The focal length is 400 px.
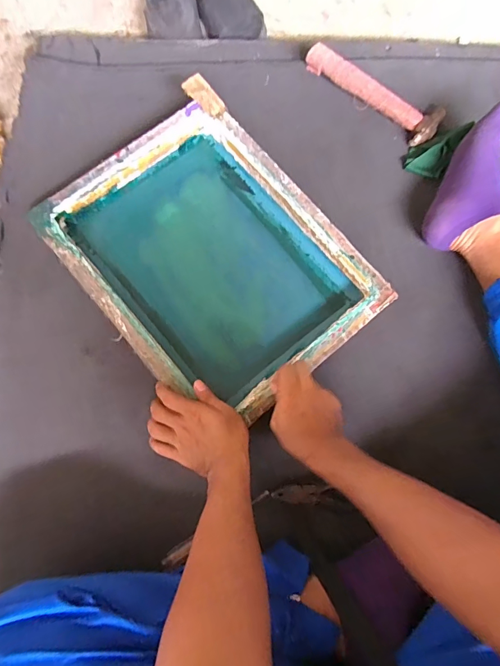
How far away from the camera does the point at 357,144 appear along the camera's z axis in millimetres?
709

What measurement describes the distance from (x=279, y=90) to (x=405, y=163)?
0.858 ft

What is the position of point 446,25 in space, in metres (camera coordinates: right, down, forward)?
(0.413, -0.646, 0.858)

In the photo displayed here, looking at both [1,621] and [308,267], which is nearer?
[1,621]

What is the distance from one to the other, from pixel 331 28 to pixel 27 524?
1.068m

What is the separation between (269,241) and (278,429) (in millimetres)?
304

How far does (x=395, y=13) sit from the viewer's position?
866 mm

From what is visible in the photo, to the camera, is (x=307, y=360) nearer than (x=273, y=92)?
Yes

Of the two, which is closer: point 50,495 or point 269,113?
point 50,495

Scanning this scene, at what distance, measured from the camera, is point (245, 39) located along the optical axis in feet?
2.488

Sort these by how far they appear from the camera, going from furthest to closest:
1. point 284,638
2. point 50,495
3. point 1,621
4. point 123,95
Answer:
point 123,95 → point 50,495 → point 284,638 → point 1,621

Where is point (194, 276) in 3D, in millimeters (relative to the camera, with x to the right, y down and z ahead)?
(-89, -90, 637)

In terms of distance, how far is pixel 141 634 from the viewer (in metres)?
0.397

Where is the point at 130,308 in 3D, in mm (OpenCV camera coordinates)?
(-184, -38, 610)

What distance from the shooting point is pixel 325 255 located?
648 millimetres

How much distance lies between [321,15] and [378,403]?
0.806m

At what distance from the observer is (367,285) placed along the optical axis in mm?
616

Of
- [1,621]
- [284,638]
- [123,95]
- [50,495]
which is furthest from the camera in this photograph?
[123,95]

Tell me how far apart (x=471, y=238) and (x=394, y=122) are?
0.257 m

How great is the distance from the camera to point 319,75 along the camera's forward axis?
721 mm

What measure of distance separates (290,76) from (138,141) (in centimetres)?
30.8

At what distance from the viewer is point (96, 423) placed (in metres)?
0.600

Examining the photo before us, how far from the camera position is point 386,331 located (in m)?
0.610
